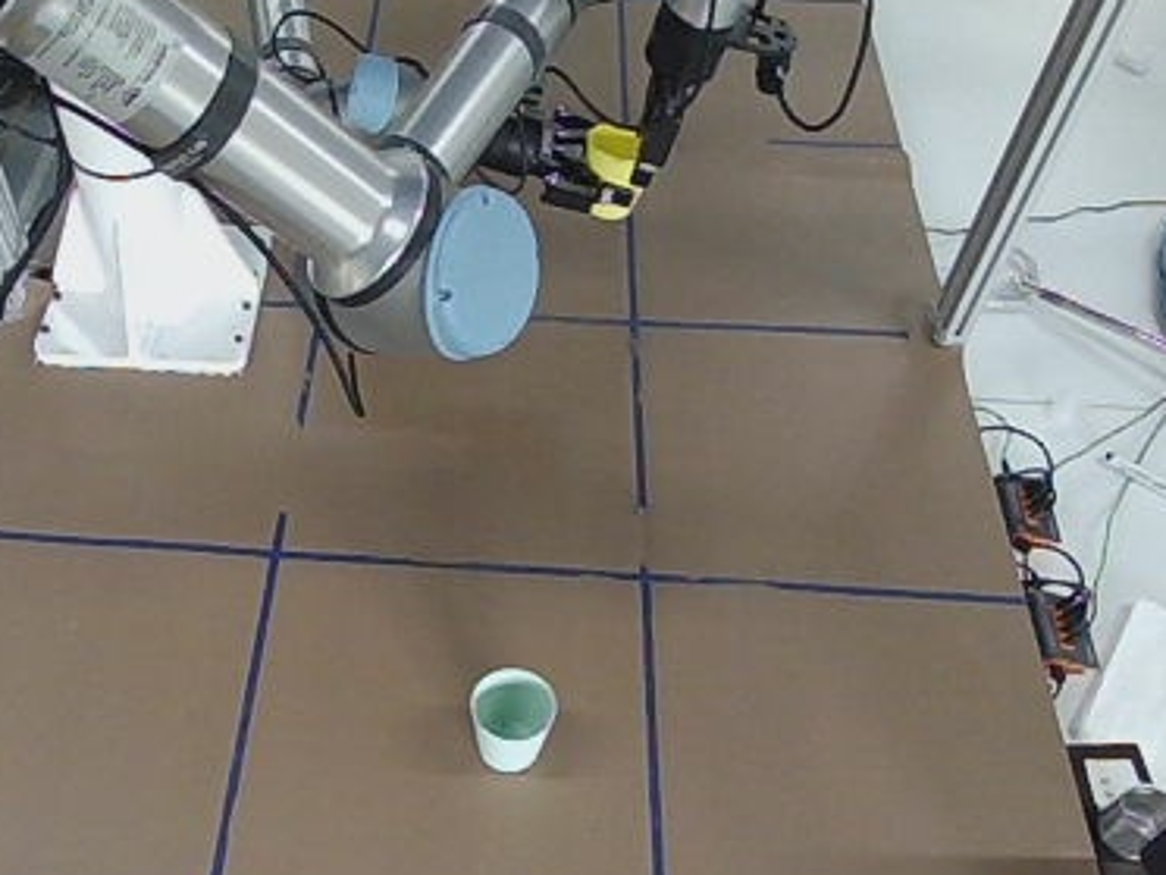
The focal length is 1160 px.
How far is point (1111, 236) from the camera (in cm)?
172.7
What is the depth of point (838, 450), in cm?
134.7
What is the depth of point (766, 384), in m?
1.404
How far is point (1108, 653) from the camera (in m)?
1.293
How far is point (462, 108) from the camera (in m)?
0.981
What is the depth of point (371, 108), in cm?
123.2
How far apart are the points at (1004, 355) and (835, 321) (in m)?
0.291
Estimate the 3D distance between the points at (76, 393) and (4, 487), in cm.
16.1
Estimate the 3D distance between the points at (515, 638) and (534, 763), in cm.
14.5
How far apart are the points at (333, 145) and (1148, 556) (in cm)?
115.0
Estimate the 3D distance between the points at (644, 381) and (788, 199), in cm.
43.9
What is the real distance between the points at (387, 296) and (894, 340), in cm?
90.0
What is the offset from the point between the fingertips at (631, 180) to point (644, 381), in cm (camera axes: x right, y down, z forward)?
3.3, 20.8, 9.9
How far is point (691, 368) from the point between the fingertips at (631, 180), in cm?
24.1
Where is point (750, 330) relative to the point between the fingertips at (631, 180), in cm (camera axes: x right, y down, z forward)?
17.7, 13.5, 15.2
